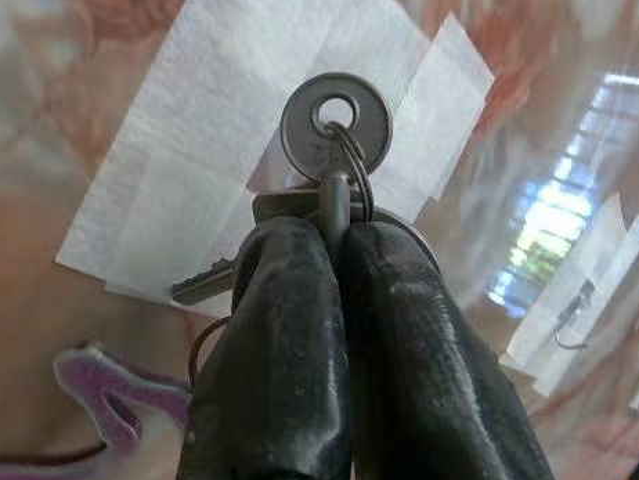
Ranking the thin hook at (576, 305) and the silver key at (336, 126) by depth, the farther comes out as the thin hook.
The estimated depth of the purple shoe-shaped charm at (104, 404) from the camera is 5 inches.
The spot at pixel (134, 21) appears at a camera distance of 4 inches.
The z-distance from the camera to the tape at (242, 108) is 5 inches.
